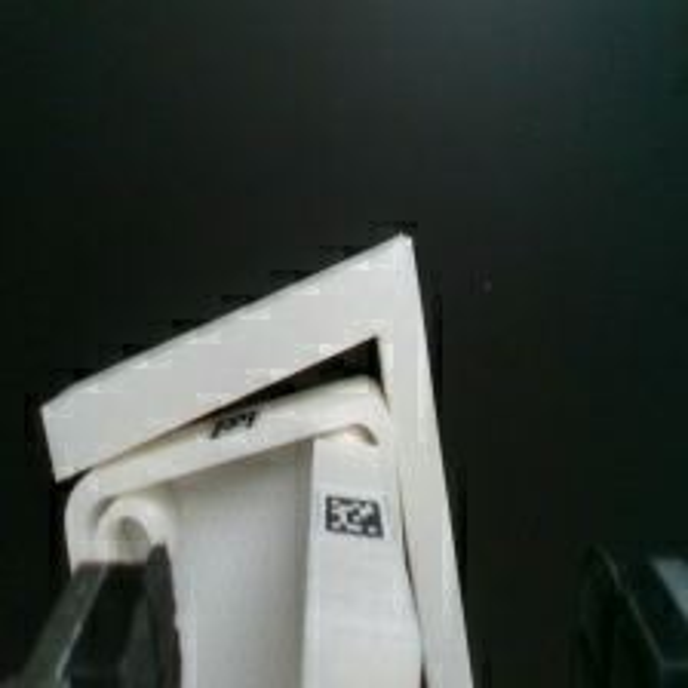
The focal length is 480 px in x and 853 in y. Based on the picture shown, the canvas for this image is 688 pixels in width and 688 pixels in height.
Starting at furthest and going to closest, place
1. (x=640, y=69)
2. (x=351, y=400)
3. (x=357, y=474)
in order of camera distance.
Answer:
(x=640, y=69) → (x=351, y=400) → (x=357, y=474)

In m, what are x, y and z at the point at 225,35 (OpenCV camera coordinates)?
(-0.060, -0.083, 0.236)

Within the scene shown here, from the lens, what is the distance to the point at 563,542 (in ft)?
0.86

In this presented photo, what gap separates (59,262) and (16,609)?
10.5 centimetres

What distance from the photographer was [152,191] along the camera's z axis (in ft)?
0.79

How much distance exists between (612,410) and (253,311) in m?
0.19

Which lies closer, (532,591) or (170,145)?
(170,145)

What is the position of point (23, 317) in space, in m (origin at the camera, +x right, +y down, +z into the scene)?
(-0.161, -0.006, 0.241)

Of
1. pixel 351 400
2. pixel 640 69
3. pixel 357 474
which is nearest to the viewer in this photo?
pixel 357 474

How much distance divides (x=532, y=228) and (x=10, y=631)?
0.29 meters

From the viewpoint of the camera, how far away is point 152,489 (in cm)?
22.9

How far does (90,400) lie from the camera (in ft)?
0.71

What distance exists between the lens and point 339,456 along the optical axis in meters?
0.21

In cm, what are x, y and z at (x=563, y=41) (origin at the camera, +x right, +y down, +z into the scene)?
(10.7, -8.3, 24.3)

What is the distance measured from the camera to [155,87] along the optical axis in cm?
23.6

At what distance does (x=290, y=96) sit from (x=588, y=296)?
0.534 ft

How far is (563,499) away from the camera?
10.22 inches

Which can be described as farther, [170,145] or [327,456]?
[170,145]

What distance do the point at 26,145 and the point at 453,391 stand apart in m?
0.22

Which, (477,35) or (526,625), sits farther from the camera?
(526,625)

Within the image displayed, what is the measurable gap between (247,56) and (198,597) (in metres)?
0.16

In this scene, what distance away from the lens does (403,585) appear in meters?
0.14

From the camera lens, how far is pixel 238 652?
255mm
